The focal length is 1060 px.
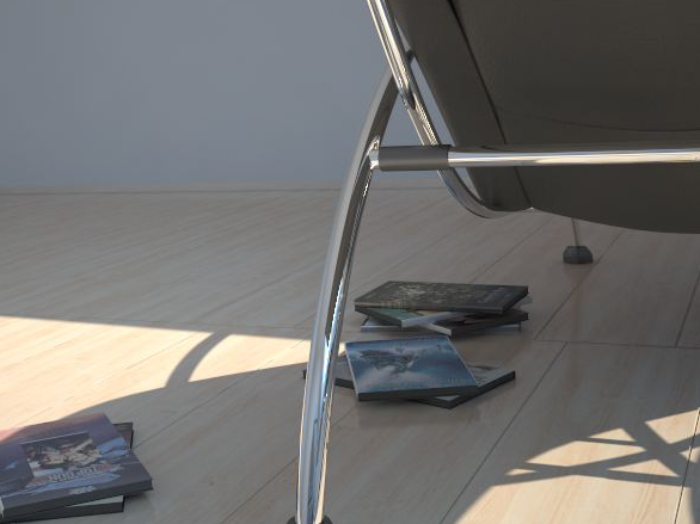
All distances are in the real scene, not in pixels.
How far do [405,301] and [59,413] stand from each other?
74cm

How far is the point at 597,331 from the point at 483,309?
0.22 metres

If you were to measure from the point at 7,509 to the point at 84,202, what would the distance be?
11.8 ft

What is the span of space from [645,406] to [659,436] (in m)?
0.13

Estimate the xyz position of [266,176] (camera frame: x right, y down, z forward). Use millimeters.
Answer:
(-375, -388, 4751)

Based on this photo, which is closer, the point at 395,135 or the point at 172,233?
the point at 172,233

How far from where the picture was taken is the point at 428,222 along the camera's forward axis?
3.55m

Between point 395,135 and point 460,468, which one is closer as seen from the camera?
point 460,468

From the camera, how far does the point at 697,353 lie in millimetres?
1906

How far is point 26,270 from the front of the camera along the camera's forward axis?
3.09 meters

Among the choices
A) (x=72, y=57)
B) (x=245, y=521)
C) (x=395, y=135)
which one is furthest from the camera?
(x=72, y=57)

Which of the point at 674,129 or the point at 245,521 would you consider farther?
the point at 674,129

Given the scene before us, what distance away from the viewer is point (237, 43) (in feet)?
15.3

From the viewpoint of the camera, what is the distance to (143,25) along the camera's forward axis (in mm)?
4834

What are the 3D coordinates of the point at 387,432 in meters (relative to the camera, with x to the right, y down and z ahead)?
(0.05, 0.25, 1.58)

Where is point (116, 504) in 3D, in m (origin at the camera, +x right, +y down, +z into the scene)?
(-0.29, 0.30, 1.34)

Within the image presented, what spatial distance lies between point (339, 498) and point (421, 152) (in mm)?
446

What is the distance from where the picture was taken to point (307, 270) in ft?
9.35

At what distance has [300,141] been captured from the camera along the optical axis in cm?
466

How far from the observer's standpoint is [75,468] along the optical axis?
1417mm

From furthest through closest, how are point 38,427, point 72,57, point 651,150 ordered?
point 72,57 → point 38,427 → point 651,150

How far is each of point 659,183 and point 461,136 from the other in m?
0.28

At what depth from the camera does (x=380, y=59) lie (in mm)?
4451
